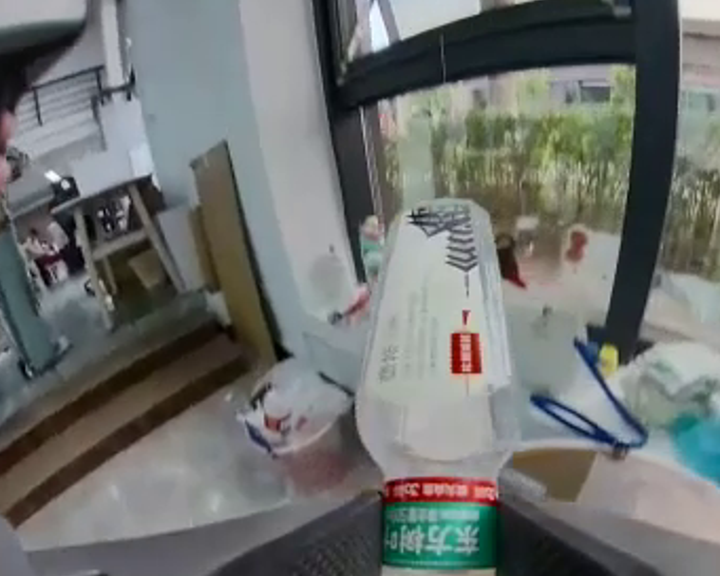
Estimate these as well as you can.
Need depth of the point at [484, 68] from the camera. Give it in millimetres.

It's 632 mm away.

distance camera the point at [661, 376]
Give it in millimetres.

Close to 366 mm.

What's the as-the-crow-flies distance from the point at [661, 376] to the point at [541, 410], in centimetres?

My estimate is 22.6 cm.

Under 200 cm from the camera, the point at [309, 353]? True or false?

True.

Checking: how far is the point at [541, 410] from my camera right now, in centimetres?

I'd say 48.2 cm.

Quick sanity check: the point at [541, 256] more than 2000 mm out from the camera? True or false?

False.

